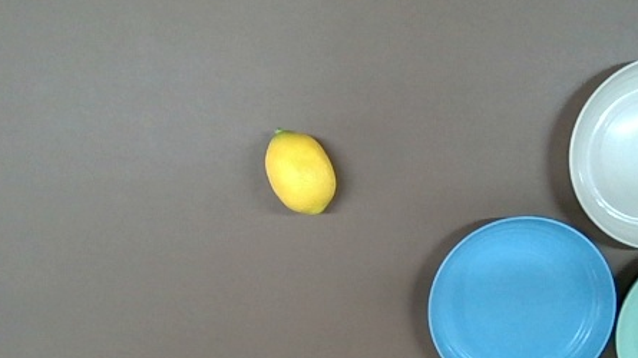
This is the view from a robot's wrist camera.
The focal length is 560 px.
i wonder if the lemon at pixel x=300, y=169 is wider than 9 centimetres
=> No.
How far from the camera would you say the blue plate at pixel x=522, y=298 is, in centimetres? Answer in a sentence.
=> The depth of the blue plate at pixel x=522, y=298 is 60 centimetres.
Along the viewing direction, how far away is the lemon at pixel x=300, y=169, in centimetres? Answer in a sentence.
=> Looking through the camera, the lemon at pixel x=300, y=169 is about 53 centimetres away.
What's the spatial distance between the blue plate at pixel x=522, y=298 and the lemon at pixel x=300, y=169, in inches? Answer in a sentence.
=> The distance separating the blue plate at pixel x=522, y=298 and the lemon at pixel x=300, y=169 is roughly 11 inches.
